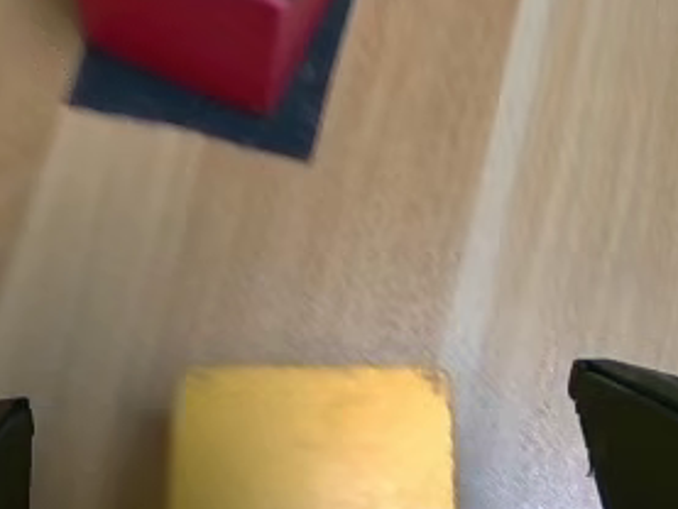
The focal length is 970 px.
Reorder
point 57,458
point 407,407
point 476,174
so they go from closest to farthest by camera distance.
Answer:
point 407,407
point 57,458
point 476,174

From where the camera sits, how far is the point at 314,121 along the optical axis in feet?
0.64

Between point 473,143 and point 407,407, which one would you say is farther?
point 473,143

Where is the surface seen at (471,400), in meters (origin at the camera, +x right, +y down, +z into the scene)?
(0.024, 0.027, 0.179)

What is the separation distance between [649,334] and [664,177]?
0.104 feet

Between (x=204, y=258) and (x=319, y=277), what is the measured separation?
0.02 meters

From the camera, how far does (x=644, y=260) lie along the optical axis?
193 millimetres

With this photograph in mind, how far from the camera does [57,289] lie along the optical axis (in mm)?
176

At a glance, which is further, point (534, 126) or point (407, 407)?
point (534, 126)

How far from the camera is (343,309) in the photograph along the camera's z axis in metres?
0.18

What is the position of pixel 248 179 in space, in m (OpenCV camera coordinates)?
(-0.018, -0.014, 0.188)

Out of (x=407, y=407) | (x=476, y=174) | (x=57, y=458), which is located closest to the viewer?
(x=407, y=407)

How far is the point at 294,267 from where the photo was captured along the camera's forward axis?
184 mm

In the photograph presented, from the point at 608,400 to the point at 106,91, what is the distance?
11.5 cm

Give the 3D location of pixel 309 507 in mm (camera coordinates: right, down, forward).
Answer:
(-4, 34, 130)

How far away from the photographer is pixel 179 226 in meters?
0.18

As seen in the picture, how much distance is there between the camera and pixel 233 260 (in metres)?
0.18

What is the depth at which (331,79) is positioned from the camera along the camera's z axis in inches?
7.79

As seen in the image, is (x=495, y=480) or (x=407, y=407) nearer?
(x=407, y=407)

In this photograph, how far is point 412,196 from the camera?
7.56 inches

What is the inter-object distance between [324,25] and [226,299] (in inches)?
2.37

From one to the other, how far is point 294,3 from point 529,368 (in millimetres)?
77
